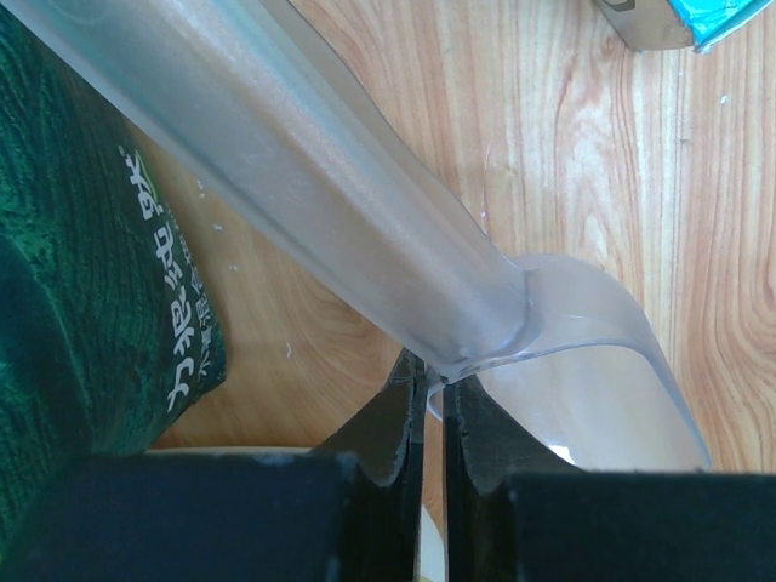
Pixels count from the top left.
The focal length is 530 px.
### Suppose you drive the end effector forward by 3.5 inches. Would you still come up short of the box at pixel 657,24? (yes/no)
no

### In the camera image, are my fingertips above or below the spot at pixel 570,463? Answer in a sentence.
The fingertips appear above the spot at pixel 570,463 in the camera image.

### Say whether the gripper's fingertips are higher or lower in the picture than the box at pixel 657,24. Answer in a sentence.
The gripper's fingertips are lower in the picture.

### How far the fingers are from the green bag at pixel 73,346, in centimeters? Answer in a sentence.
The distance separating the green bag at pixel 73,346 from the fingertips is 8.6 centimeters.

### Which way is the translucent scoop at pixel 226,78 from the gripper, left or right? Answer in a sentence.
The translucent scoop at pixel 226,78 is positioned to the gripper's left.

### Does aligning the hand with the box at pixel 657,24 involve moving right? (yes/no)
yes

